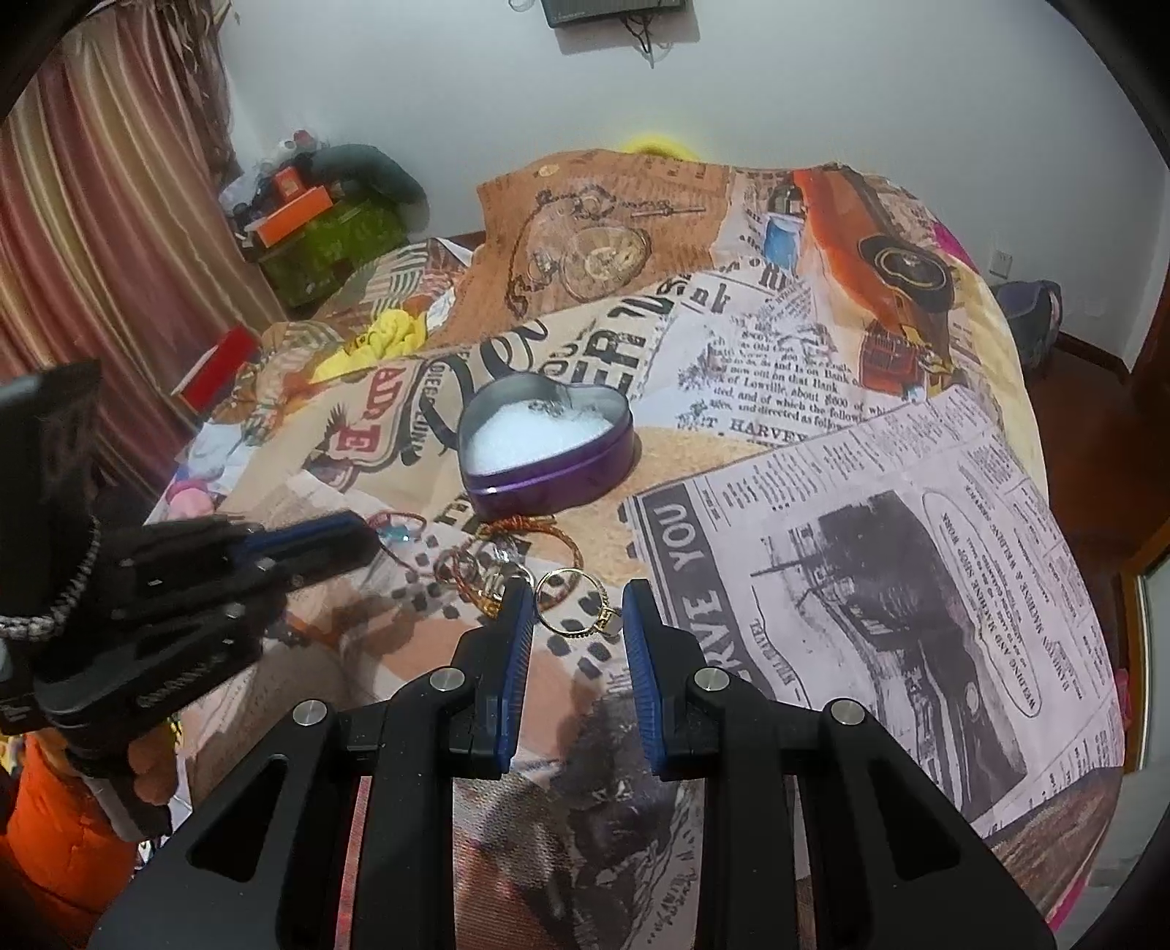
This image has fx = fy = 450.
[request] Does the heart-shaped purple tin at (546, 486) stretch wider than 5.1 cm? Write 1 for yes and 0 for no.
[reply] 1
[request] Checking: how far is the yellow cloth at (395, 335) from my camera right now? Roughly is fine.
[reply] around 63 cm
